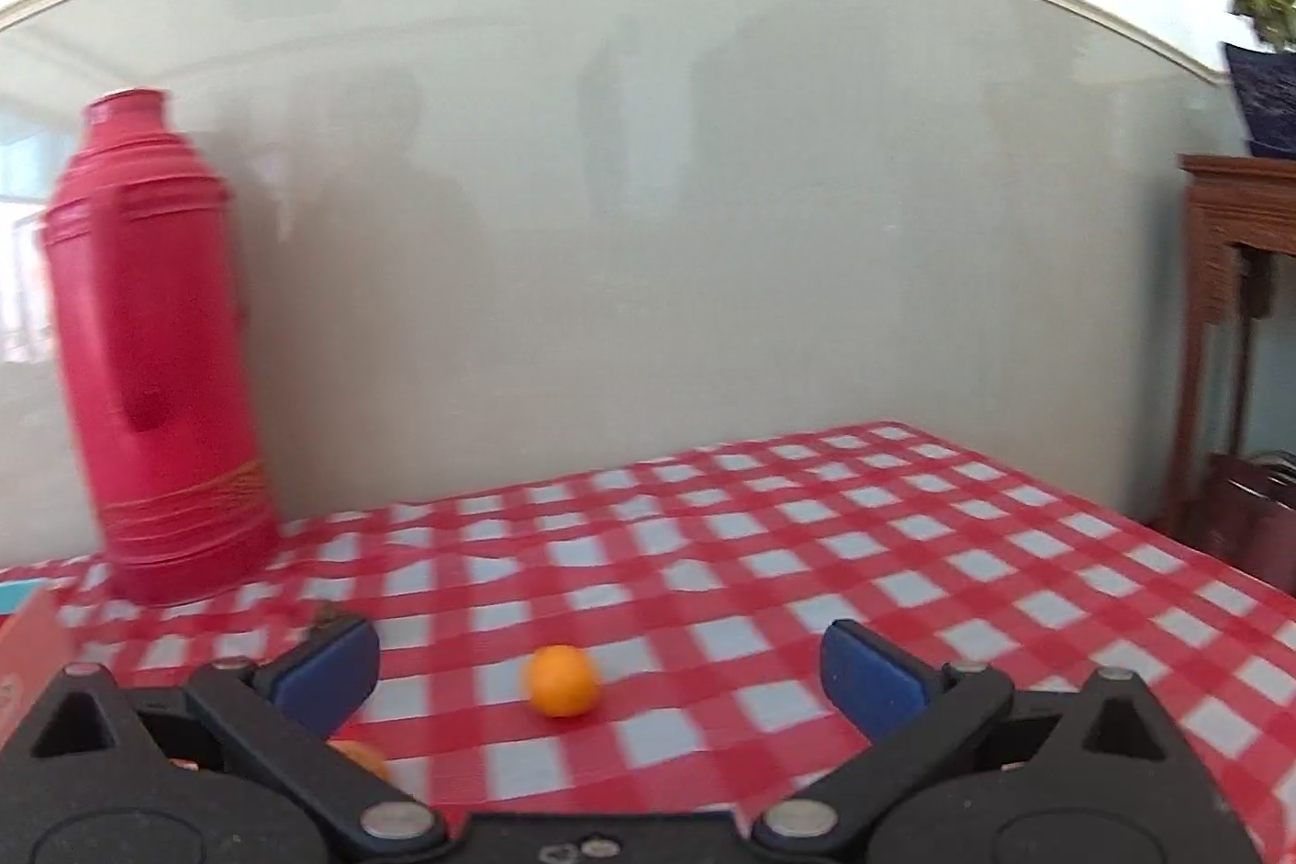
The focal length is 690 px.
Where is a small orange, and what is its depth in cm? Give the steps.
Pixel: (560, 674)
Edge pixels: (525, 685), (598, 677)
Size in the image = sqrt((598 - 525)^2 + (685 - 677)^2) = 73 px
Actual size ≈ 3.1 cm
Depth = focal length * actual size / size in the image = 690 * 3.1 / 73 = 29.3 cm
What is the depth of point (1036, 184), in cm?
65.5
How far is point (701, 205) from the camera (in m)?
0.57
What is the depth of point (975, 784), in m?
0.06
